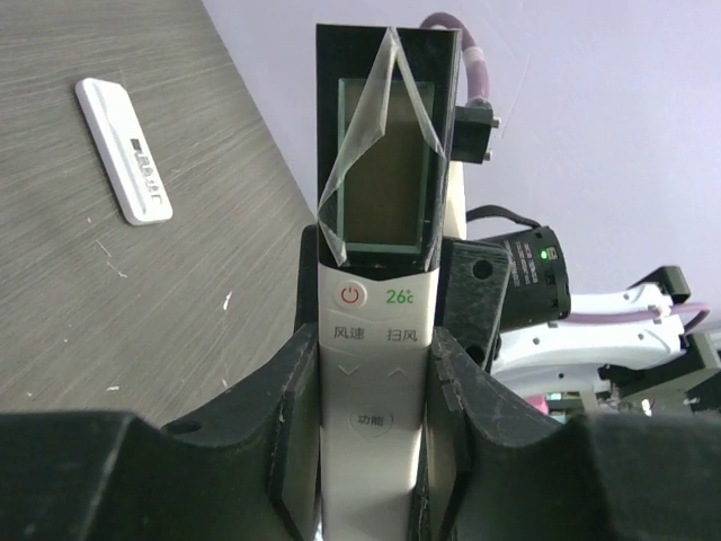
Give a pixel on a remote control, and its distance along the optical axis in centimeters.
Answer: (x=373, y=293), 12 centimeters
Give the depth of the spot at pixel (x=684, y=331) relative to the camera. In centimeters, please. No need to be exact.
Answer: Looking through the camera, the spot at pixel (x=684, y=331) is about 39 centimeters away.
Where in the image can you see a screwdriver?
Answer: I don't see the screwdriver anywhere in the frame.
